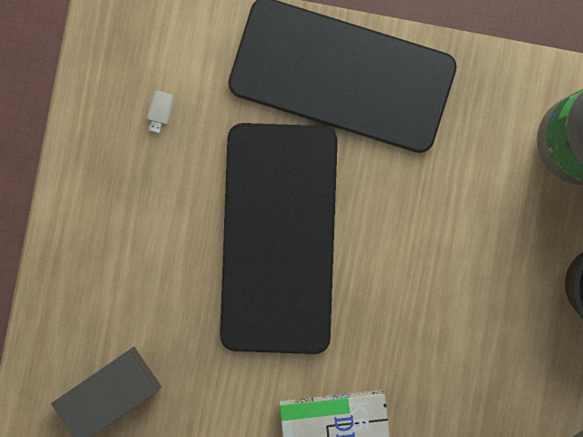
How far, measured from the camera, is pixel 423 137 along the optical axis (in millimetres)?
1056

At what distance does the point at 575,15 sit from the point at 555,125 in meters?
0.971

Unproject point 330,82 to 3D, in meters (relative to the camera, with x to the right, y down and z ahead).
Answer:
(0.026, -0.090, 1.057)

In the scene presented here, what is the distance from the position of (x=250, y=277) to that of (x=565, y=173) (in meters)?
0.216

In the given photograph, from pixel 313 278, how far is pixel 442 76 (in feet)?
0.519

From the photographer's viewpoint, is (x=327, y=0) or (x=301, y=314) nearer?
(x=301, y=314)

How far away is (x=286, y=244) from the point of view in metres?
1.056

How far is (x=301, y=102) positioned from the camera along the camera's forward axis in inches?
41.60

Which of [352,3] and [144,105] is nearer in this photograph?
[144,105]

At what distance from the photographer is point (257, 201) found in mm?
1056

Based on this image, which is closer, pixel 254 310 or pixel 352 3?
pixel 254 310

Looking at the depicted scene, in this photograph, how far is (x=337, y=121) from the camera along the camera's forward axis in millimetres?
1056

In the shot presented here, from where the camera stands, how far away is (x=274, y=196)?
1056 mm

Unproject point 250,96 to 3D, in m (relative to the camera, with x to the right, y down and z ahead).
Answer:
(-0.027, -0.081, 1.057)

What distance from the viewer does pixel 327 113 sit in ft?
3.466

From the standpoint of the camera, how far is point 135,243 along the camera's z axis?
1.064 meters

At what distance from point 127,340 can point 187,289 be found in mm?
53
